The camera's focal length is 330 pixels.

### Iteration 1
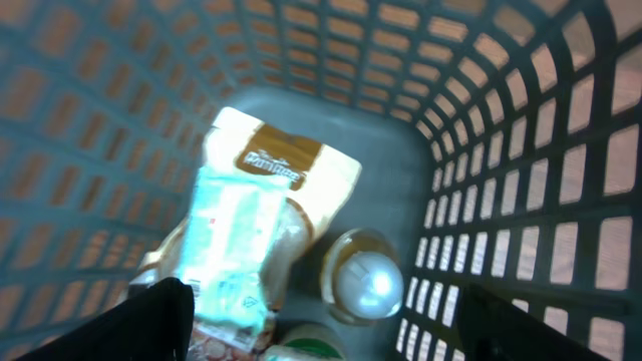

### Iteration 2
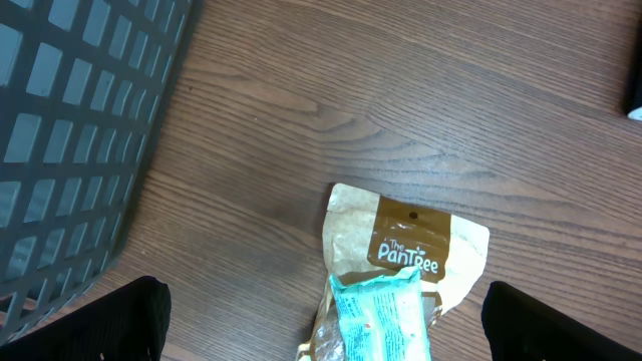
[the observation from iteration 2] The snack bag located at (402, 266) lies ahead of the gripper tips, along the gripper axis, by 14.4 centimetres.
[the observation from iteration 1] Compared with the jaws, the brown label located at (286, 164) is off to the left.
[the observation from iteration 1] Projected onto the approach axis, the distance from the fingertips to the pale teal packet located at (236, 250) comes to 13.8 centimetres.
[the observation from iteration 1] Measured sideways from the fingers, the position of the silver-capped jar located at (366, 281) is 2.1 centimetres to the right.
